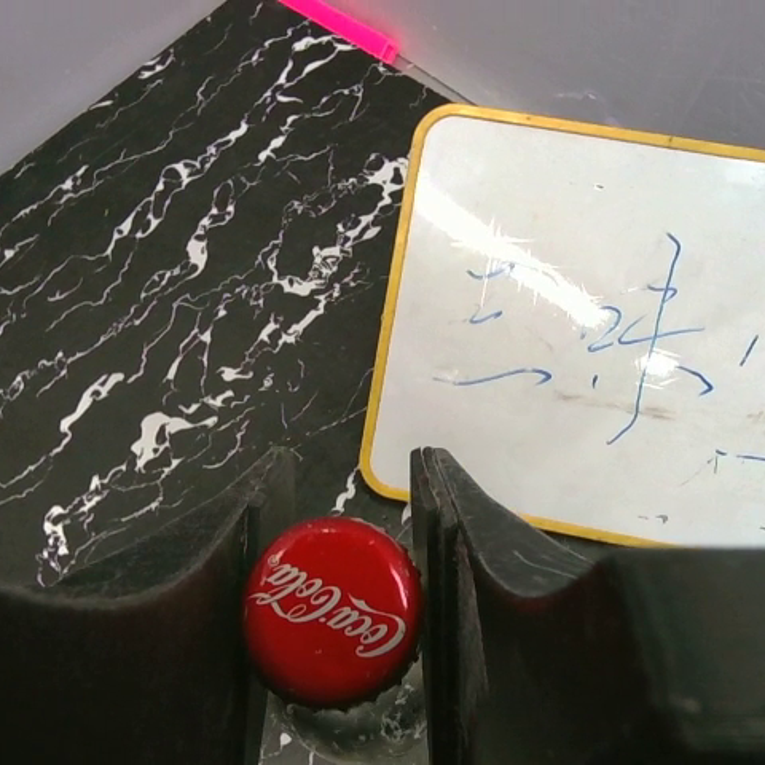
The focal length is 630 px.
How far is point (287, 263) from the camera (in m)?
0.447
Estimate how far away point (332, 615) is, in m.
0.090
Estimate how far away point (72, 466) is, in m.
0.393
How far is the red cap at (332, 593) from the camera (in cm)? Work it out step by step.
Real span: about 2.6 cm
Opposite edges: (332, 518), (332, 706)
Span in pixels = 706 - 518 = 188 px
Depth = focal length * real span / span in pixels = 630 * 2.6 / 188 = 8.7 cm
